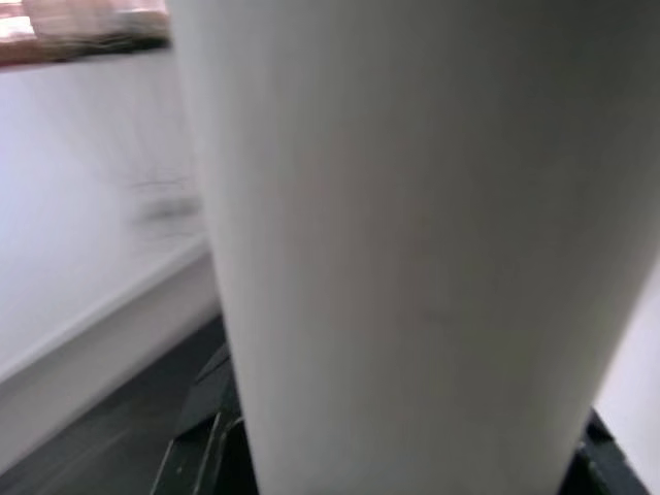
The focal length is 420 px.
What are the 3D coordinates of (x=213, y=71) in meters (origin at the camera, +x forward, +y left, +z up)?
(0.049, 0.014, 0.020)

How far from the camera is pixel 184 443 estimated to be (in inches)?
2.51

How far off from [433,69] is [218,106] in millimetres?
26

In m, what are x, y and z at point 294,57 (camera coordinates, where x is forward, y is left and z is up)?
(0.045, 0.004, 0.020)

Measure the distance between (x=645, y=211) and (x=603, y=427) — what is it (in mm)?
38

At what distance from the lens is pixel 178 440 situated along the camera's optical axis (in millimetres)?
64

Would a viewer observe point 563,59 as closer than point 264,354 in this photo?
Yes

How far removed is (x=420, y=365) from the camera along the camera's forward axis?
54mm

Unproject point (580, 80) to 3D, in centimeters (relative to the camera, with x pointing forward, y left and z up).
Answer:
(4.1, -2.5, 1.6)

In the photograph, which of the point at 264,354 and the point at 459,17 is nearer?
the point at 459,17

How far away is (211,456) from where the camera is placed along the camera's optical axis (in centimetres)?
6.1

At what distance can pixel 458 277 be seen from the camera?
0.160 feet

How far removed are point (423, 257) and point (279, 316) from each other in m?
0.02

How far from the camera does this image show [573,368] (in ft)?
0.18

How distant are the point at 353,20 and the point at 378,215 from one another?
0.068ft

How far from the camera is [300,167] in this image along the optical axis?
0.162ft

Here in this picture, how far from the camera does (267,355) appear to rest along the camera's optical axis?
6.1 cm

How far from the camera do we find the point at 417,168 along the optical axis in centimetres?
4.6
